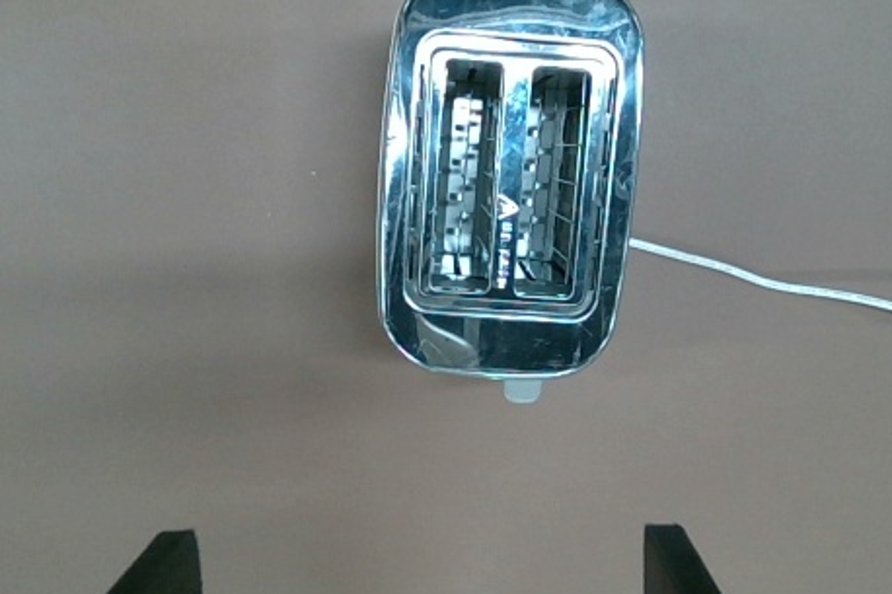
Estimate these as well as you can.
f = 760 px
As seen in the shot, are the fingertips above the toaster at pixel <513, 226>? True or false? False.
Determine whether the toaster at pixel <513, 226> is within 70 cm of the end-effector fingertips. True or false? True.
